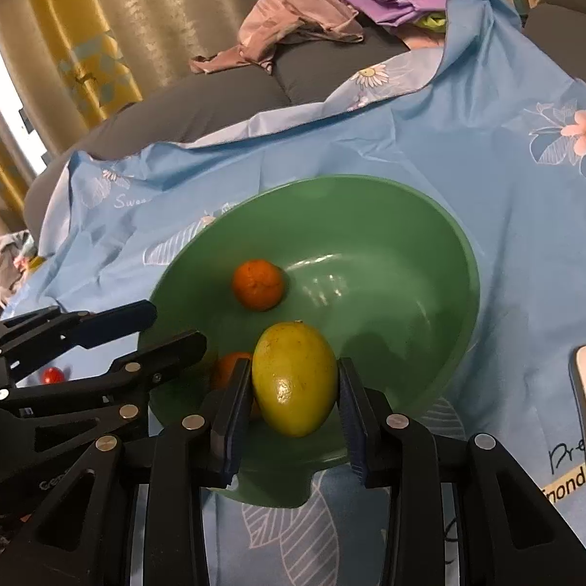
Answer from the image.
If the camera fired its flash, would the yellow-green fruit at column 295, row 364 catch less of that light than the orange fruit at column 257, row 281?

No.

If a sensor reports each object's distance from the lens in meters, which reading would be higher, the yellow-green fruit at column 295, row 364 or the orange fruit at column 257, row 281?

The orange fruit.

